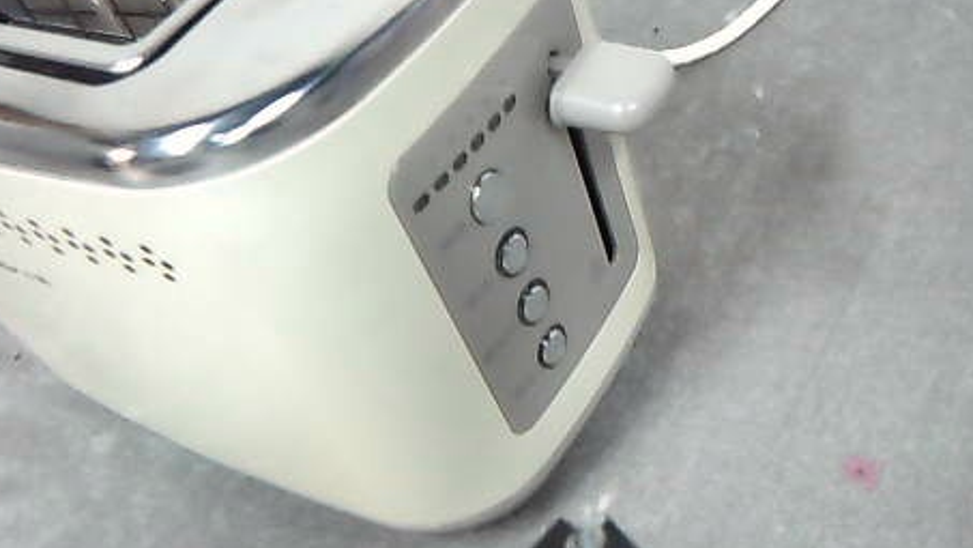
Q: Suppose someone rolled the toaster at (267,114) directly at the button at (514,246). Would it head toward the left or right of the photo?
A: right
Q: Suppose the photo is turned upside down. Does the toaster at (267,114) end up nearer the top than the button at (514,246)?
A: no
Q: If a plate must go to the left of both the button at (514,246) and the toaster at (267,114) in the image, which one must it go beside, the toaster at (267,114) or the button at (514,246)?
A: the toaster
